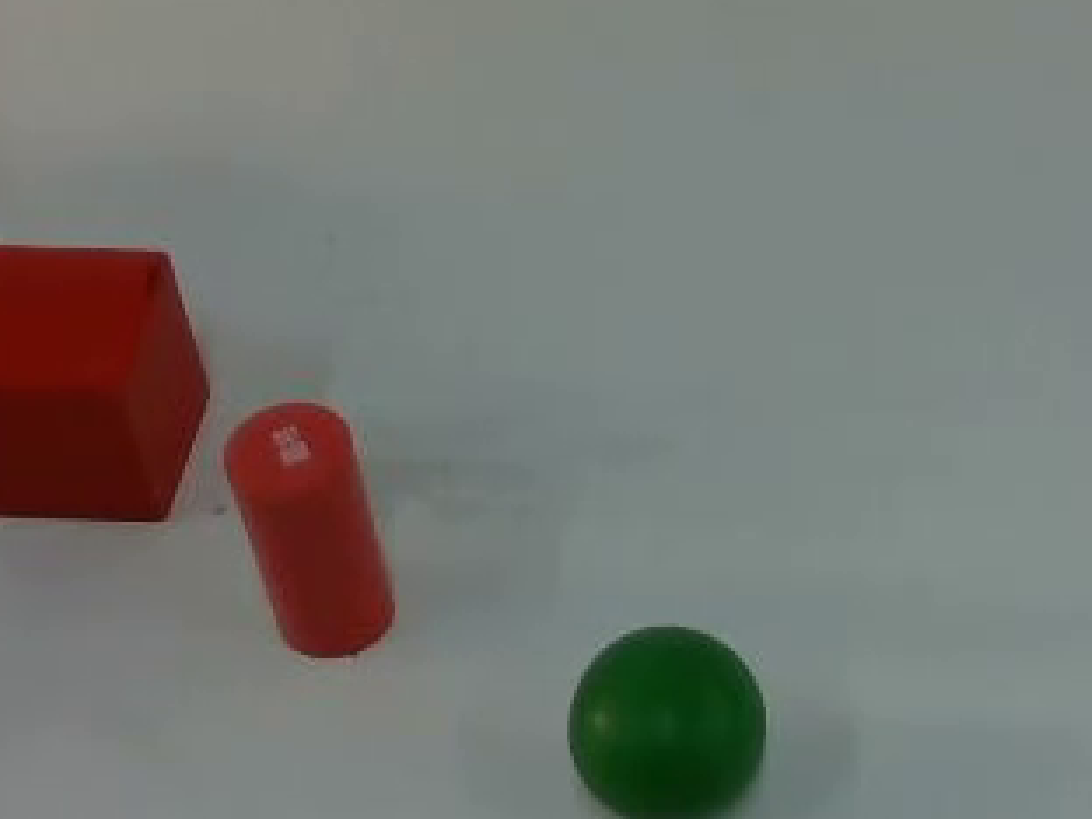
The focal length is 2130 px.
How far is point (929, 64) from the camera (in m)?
0.658
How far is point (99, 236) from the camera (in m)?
0.623
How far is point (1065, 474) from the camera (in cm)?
54.2
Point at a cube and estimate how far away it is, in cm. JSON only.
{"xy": [68, 383], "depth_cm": 50.8}
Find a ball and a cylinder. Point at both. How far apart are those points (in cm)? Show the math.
Ball: pixel (670, 726), depth ≈ 45.4 cm
Cylinder: pixel (306, 523), depth ≈ 47.8 cm
Difference in the image plane ≈ 9.3 cm
Depth difference = 47.8 - 45.4 = 2.4 cm
Straight-line distance = √(difference in the image plane² + depth difference²) = √(9.3² + 2.4²) = 9.6 cm
